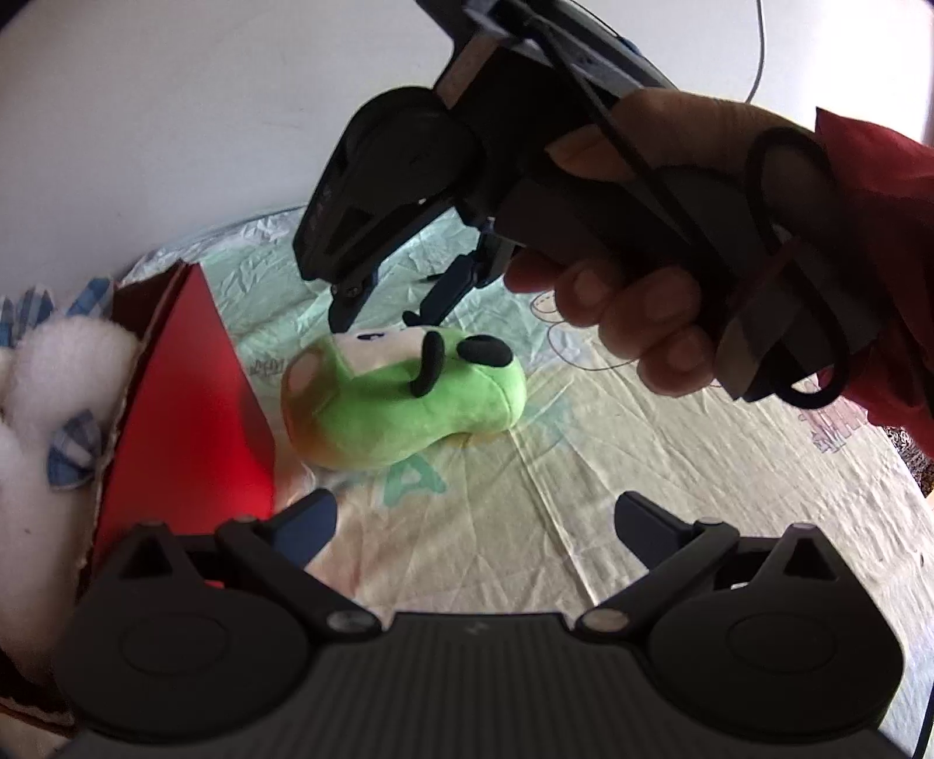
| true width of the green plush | 63 millimetres |
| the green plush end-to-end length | 129 millimetres |
